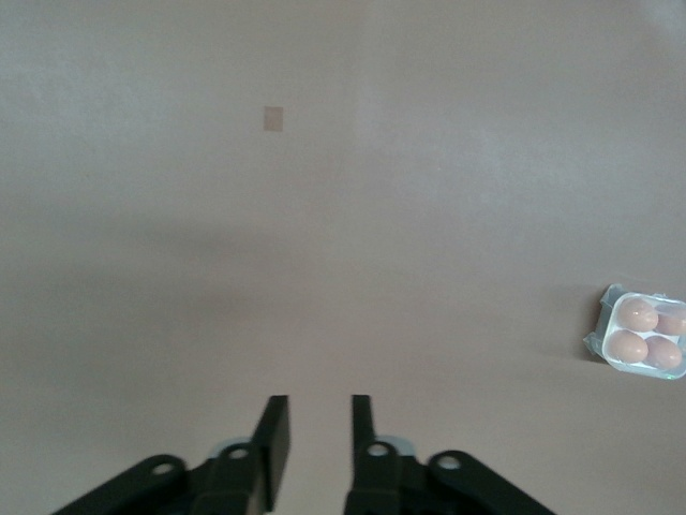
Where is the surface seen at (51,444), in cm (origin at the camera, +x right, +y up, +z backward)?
(-42.8, -26.5, -59.8)

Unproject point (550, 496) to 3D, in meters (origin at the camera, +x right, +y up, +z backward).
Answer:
(0.307, -0.351, -0.619)

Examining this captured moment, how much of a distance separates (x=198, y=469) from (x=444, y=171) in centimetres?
48.2

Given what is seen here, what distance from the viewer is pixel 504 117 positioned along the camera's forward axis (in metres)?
0.52

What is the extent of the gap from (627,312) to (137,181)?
652 mm

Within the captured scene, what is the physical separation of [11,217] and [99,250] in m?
0.12

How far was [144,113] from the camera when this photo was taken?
0.52m

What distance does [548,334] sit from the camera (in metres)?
0.57

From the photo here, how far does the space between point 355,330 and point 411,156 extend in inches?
9.59

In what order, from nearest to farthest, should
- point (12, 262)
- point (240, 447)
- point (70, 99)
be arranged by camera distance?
point (240, 447), point (70, 99), point (12, 262)

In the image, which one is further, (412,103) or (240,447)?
(412,103)

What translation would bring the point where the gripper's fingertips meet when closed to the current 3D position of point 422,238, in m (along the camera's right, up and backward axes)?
(0.111, 0.094, -0.386)

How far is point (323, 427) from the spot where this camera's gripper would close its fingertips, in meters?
0.47

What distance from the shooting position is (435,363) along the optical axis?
58.0 centimetres

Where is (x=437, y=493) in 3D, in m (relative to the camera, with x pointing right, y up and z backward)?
(0.023, -0.058, -0.104)

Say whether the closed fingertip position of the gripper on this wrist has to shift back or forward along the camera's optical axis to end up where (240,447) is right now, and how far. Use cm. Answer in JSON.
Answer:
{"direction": "back", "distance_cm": 4.4}

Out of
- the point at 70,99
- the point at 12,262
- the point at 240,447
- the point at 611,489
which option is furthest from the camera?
the point at 611,489

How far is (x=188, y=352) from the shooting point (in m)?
0.57

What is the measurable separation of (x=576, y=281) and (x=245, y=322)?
45.3cm

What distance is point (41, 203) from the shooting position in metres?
0.54

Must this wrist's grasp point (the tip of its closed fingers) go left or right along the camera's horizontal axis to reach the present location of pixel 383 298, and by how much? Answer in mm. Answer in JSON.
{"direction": "right", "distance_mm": 60}

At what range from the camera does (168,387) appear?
0.58m

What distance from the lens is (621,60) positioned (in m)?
0.51

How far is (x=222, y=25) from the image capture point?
50.2 centimetres

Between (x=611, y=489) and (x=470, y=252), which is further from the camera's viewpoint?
(x=611, y=489)

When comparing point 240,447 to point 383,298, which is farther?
point 383,298

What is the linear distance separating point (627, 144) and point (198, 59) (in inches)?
21.81
